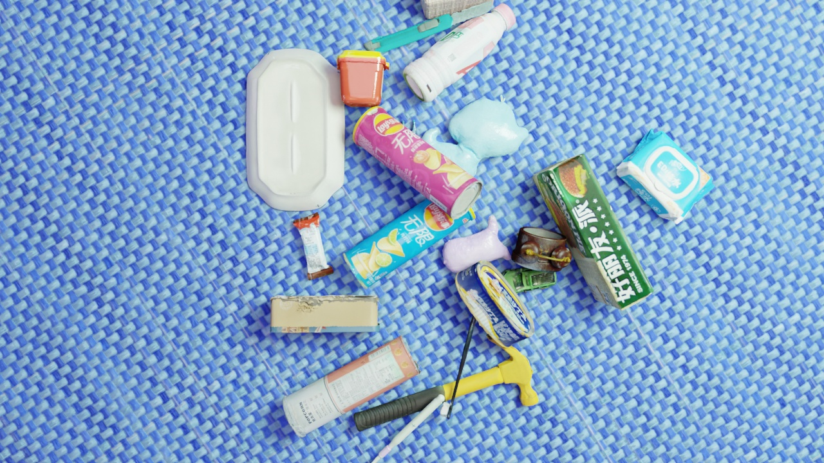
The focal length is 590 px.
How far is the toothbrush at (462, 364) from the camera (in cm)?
94.2
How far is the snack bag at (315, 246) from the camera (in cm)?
95.8
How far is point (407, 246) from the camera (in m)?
0.905
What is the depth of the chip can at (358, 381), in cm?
94.2
